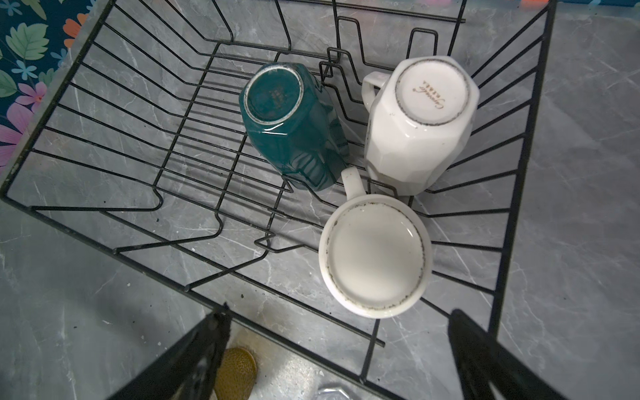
Prompt: Starting at the tall cream mug @ (374, 256) in the picture, which horizontal direction leads toward the dark-green mug @ (277, 103), left or right?
Response: left

Prompt: Would pulling the dark-green mug @ (277, 103) toward the tall cream mug @ (374, 256) mean dragging it to the left in the image?
Response: no

Prompt: From the camera's view, which way, left or right, would the gripper need to slide to meet the faceted white mug @ (429, 97)?
Response: right

